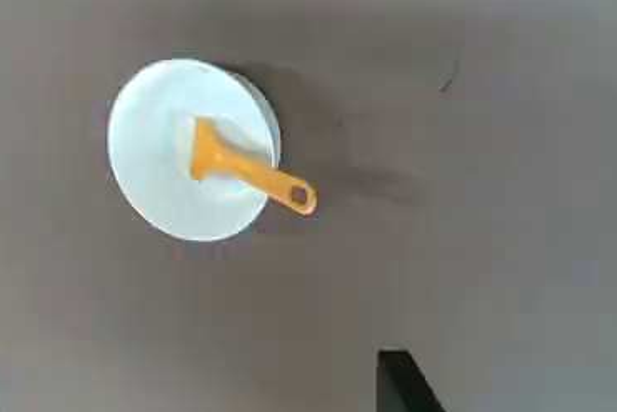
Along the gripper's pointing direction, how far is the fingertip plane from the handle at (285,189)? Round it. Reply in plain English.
The handle at (285,189) lies ahead of the gripper tips, along the gripper axis, by 22 cm.
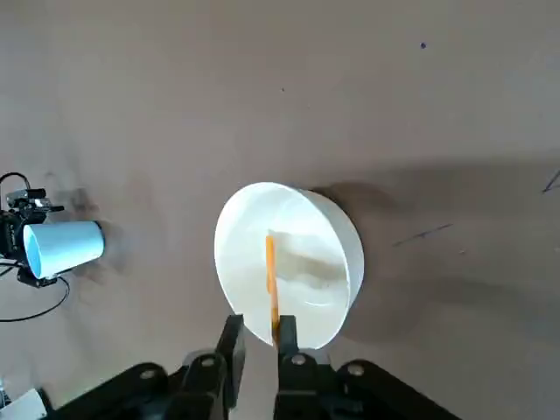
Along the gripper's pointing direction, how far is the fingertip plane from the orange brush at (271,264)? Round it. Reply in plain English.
The orange brush at (271,264) lies ahead of the gripper tips, along the gripper axis, by 9 cm.
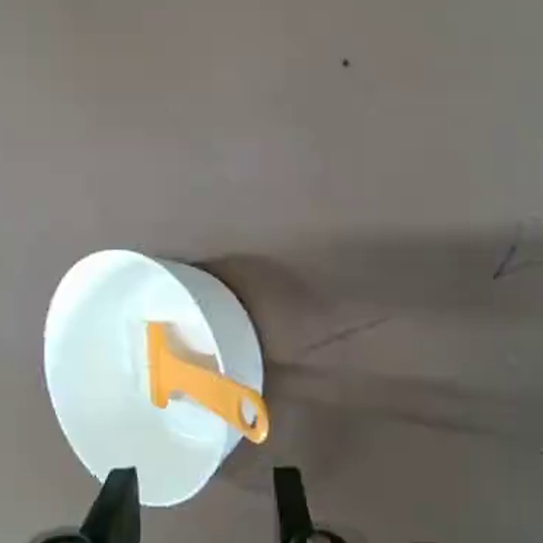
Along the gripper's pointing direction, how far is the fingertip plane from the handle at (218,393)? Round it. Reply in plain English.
The handle at (218,393) lies ahead of the gripper tips, along the gripper axis, by 7 cm.
